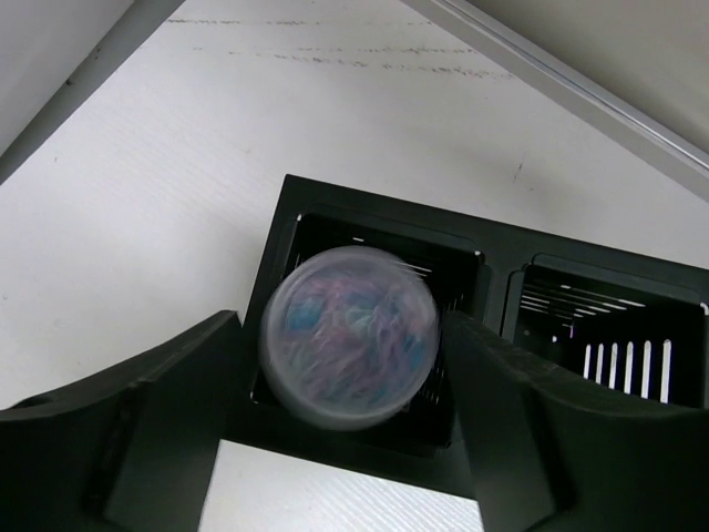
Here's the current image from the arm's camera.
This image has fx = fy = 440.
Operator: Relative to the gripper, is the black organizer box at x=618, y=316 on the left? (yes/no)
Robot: no
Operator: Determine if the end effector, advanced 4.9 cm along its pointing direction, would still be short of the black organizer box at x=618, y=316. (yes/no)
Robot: no
